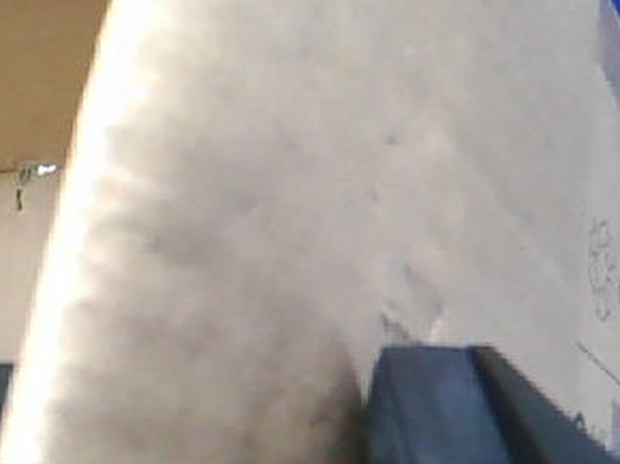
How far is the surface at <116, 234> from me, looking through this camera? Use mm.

From the viewpoint of this photo, the surface at <116, 234> is 77mm away.

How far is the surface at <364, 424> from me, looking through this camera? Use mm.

From the viewpoint of this photo, the surface at <364, 424> is 107mm away.

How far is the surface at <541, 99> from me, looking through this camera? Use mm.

From the viewpoint of this photo, the surface at <541, 99> is 172mm away.

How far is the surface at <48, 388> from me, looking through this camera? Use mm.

From the viewpoint of this photo, the surface at <48, 388> is 74mm away.

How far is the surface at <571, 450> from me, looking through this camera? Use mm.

From the viewpoint of this photo, the surface at <571, 450> is 90mm away.

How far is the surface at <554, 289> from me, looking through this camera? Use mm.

From the viewpoint of this photo, the surface at <554, 289> is 180mm away.

